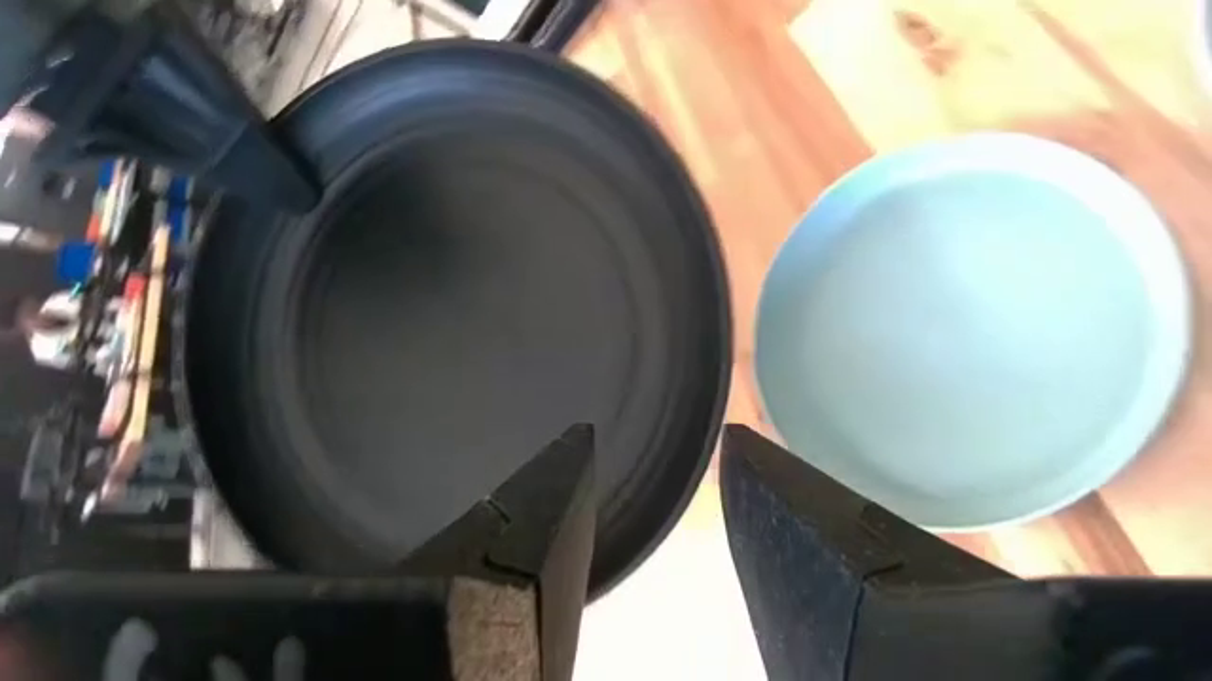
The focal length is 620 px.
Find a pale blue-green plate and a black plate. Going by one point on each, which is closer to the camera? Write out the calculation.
Pale blue-green plate: pixel (974, 314), depth ≈ 28.9 cm
Black plate: pixel (481, 309), depth ≈ 21.6 cm
Comparison: 21.6 < 28.9
Closer to the camera: black plate
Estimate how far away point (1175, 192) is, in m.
0.244
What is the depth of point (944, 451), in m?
0.288
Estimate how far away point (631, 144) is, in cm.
19.3
